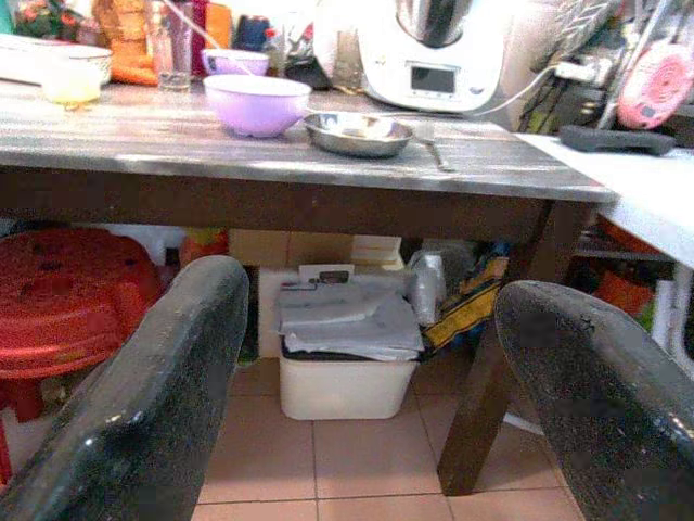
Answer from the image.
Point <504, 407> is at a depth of 790 mm.
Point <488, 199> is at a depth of 542 mm.
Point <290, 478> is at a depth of 926 mm.
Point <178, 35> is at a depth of 740 mm.
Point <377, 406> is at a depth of 1068 mm.
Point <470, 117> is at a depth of 908 mm.
